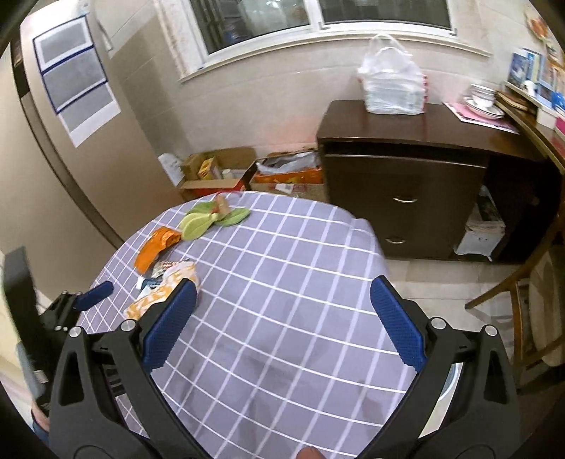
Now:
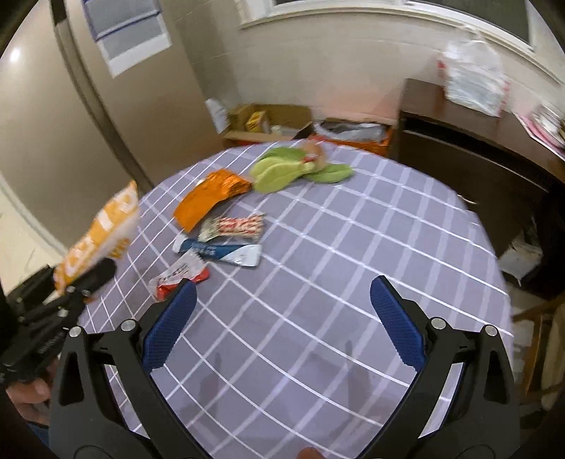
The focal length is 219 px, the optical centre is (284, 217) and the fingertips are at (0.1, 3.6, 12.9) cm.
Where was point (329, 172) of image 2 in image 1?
[232, 216]
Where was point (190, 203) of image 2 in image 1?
[144, 254]
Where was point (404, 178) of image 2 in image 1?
[289, 209]
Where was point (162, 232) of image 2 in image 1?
[129, 277]
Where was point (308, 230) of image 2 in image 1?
[216, 262]
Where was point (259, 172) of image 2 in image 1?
[183, 226]
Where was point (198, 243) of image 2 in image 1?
[151, 281]
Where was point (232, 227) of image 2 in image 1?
[171, 267]
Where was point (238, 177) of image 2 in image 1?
[173, 230]
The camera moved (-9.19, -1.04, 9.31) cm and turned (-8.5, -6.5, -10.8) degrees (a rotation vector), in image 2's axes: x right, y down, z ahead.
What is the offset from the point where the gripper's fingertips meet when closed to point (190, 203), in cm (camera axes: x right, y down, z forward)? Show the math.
In image 1: (144, 254)
Lens distortion: too large to triangulate
Depth ≈ 24.5 cm
Right of the camera ≈ -11.2 cm
Down from the camera ≈ -1.7 cm
From the fingertips = (right, down, depth) - fingertips = (-11.2, -1.7, 24.5) - (0.1, 3.6, 12.9) = (-11.3, -5.3, 11.6) cm
Would closing now pinch that exact spot? no
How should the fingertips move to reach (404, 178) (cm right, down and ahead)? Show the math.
In image 1: (289, 209)
Lens distortion: too large to triangulate
Depth ≈ 23.5 cm
Right of the camera ≈ 14.7 cm
Down from the camera ≈ -4.7 cm
From the fingertips = (right, down, depth) - fingertips = (14.7, -4.7, 23.5) - (0.1, 3.6, 12.9) = (14.6, -8.3, 10.6) cm
Would closing now pinch that exact spot? no
